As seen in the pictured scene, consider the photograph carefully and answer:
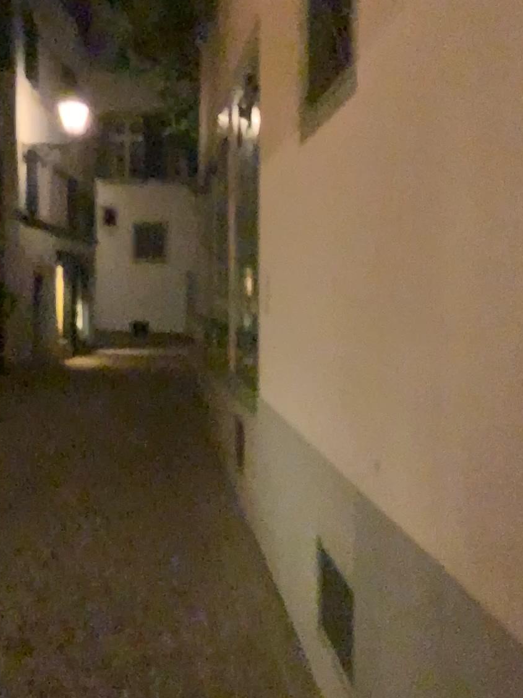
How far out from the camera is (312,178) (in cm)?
401

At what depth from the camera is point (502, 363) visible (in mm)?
1796

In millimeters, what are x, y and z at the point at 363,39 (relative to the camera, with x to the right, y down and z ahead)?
(293, -891, 2883)

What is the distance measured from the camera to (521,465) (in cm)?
170

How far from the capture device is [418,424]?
2346mm

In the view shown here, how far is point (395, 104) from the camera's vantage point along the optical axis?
2.55m

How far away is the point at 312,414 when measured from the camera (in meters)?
3.80

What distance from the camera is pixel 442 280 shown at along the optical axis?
85.5 inches

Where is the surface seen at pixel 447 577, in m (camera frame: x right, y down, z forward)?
(0.39, 0.48, 2.11)

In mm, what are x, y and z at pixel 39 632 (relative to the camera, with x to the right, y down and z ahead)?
(-977, 1246, 4362)

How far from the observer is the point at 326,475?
3502 millimetres

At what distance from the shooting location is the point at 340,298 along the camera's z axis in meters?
3.25
